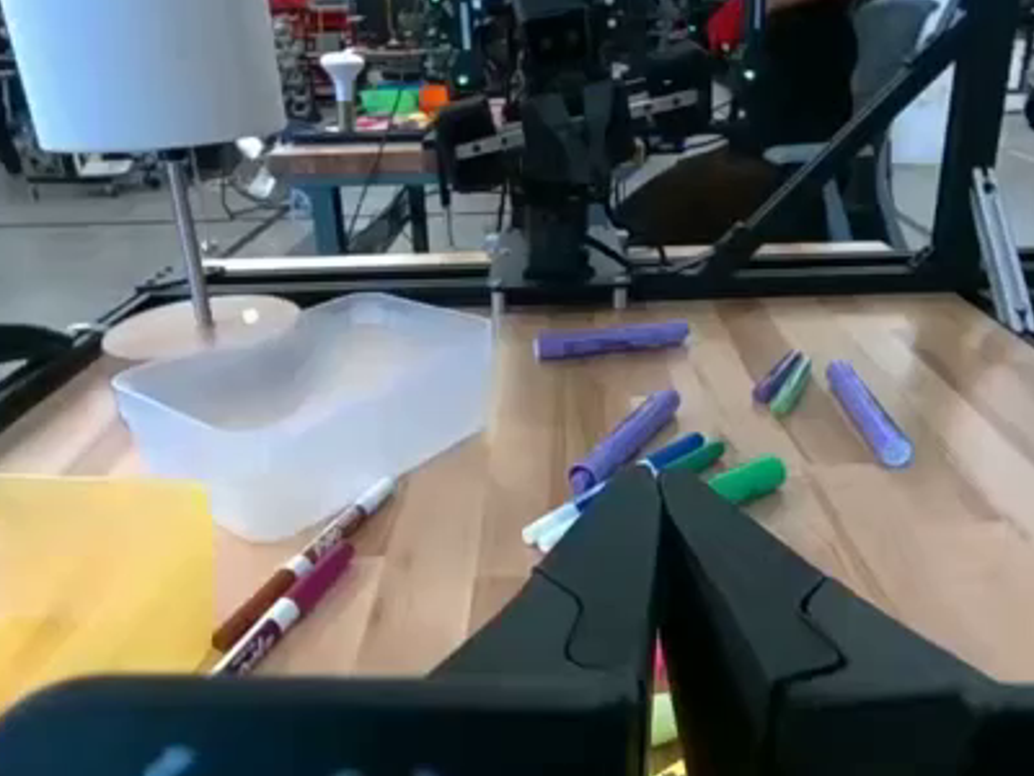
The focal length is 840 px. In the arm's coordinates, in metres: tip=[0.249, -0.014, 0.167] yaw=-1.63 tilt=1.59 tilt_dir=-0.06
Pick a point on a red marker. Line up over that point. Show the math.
Red marker: at (311, 588)
Where the gripper would land: below the picture
Offset right in the picture: about -0.137 m
Offset up in the picture: about 0.217 m
Picture right, in the arm's axes = (cos(yaw), sin(yaw)) = (cos(-1.63), sin(-1.63)) = (-0.059, -0.998)
Picture up, in the arm's axes = (-sin(yaw), cos(yaw)) = (0.998, -0.059)
Move = offset right * picture right + offset up * picture up = -0.137 * (-0.059, -0.998) + 0.217 * (0.998, -0.059) = (0.225, 0.124) m
Target = tip + move = (0.249, -0.014) + (0.225, 0.124) = (0.474, 0.110) m
Length of the move = sqrt(0.225^2 + 0.124^2) = 0.257 m
Lined up before moving (within 0.02 m)? 0.257 >= 0.02, so no
